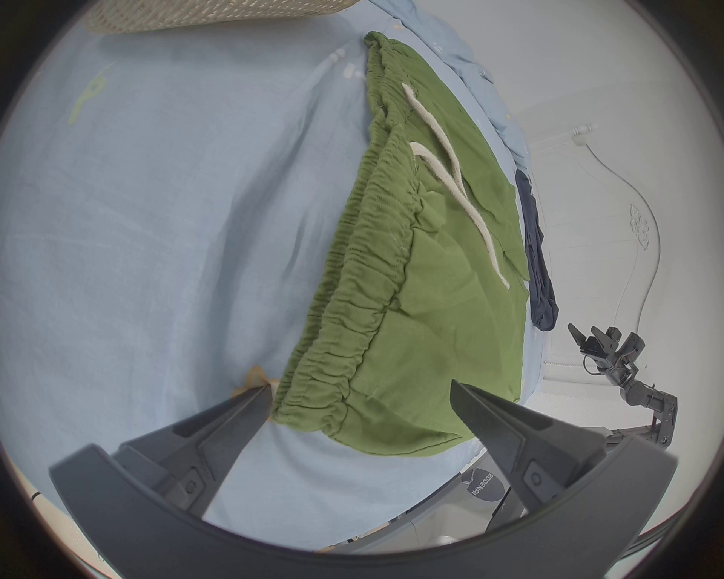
1. Guess how far pixel x=283, y=218 is from the lens. Report lengths in mm.
~82 millimetres
2. Please report the distance between the lens and pixel x=230, y=143. Report lengths in mm.
~65 millimetres
3. Guess how far pixel x=258, y=367 is from the lens. Report lengths in mm.
~73 millimetres
